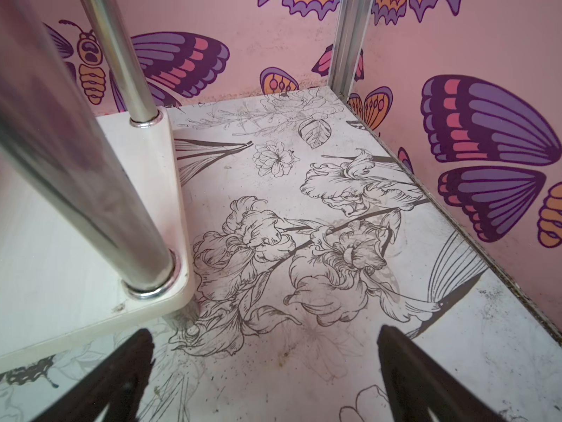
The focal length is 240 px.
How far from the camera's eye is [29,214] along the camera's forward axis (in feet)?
0.468

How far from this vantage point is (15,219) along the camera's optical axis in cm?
14.0

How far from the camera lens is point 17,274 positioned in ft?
0.395

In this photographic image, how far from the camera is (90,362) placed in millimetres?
152

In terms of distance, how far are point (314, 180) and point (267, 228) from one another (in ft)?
0.266

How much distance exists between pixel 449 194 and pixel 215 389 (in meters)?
0.308

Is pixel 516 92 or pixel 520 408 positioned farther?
pixel 516 92

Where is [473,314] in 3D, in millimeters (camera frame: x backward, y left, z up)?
(-188, -144, -73)

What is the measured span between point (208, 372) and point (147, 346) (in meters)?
0.080

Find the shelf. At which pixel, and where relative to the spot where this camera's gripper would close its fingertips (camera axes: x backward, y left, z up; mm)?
(44, 255), offset (-32, 130, 26)

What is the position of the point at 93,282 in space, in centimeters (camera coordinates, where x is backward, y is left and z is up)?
(-12.2, 10.1, -3.6)

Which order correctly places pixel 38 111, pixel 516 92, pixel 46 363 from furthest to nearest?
pixel 516 92 → pixel 46 363 → pixel 38 111

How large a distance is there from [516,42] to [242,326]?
31.5 cm

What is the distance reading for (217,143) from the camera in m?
0.307

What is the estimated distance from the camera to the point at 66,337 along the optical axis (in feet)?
0.349

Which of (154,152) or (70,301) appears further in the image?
(154,152)

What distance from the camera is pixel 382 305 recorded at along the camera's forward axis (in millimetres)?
188

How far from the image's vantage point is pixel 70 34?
0.988ft
